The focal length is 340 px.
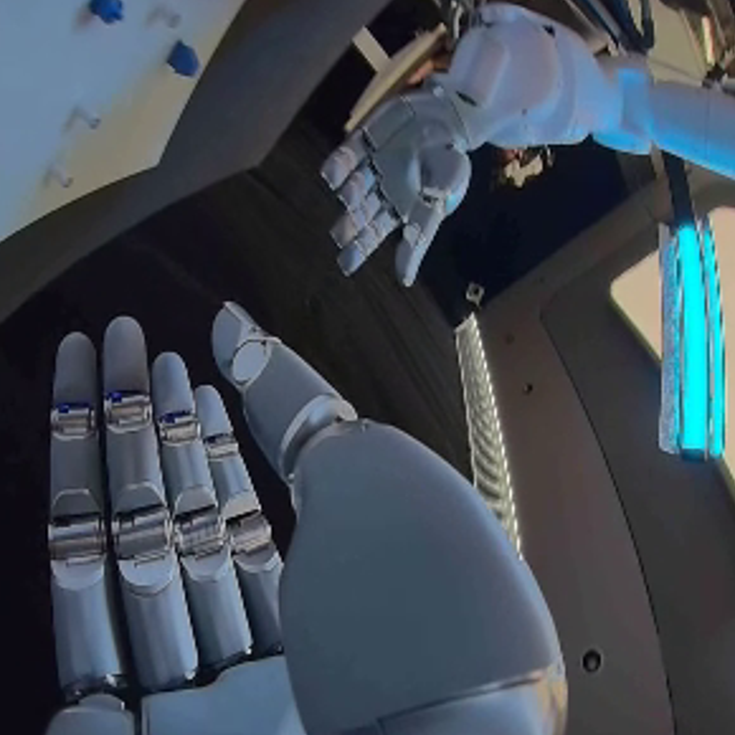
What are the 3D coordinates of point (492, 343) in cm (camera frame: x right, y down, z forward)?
(103.1, -18.1, 277.4)

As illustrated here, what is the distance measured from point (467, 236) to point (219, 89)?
9.773 feet

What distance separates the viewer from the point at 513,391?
2.255m

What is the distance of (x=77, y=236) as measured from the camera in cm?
25.7

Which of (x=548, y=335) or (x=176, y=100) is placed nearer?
(x=176, y=100)

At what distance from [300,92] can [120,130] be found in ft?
1.491

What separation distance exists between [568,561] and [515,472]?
55.4cm

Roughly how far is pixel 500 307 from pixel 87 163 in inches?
125.59

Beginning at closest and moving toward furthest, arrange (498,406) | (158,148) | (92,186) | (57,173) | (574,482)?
(57,173) < (92,186) < (158,148) < (574,482) < (498,406)

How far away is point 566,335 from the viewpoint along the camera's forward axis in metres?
2.245

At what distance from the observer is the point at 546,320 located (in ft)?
8.218

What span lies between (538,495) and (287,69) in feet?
5.822

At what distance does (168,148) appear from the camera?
32.2 cm

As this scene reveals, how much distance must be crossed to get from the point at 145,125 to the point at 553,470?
194.6 cm

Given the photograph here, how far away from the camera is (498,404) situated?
2.278 meters

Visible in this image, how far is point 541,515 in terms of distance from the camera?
1.548 meters

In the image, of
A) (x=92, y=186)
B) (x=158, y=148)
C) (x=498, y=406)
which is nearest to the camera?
(x=92, y=186)

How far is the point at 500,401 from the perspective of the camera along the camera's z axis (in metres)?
2.273

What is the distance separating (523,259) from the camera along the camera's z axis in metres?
3.104

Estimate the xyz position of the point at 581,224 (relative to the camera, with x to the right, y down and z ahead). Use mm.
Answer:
(1994, -1127, 2870)

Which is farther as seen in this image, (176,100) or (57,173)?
(176,100)

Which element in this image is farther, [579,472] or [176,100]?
[579,472]

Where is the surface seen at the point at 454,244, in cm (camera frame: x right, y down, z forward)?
(78.7, -89.1, 303.1)
